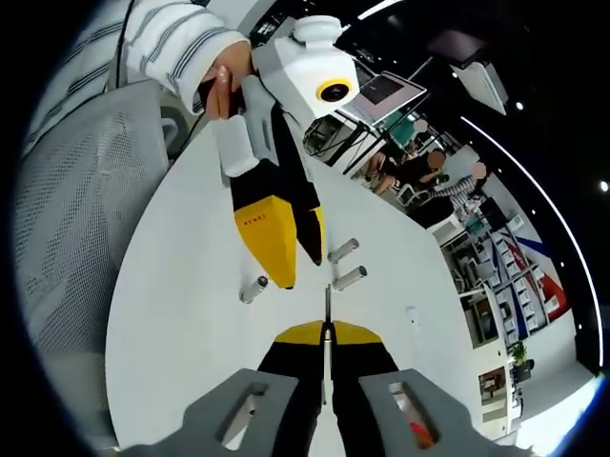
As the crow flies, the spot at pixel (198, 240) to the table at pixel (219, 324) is 4.6 inches.
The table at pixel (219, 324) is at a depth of 7.9 inches.
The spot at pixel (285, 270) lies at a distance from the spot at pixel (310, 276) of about 9.1 inches.
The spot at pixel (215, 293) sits 8.7 inches from the camera.
